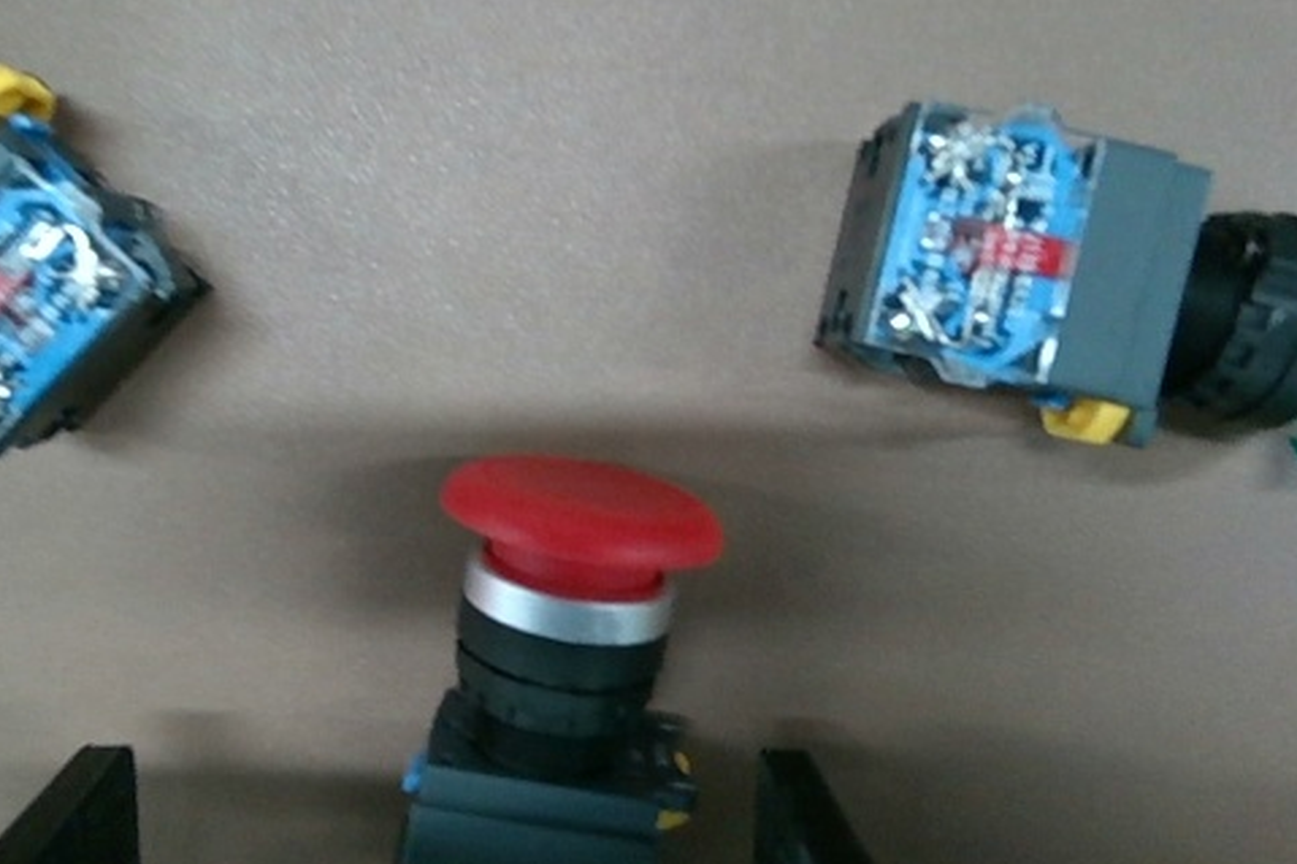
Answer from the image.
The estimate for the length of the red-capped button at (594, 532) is 35 millimetres.
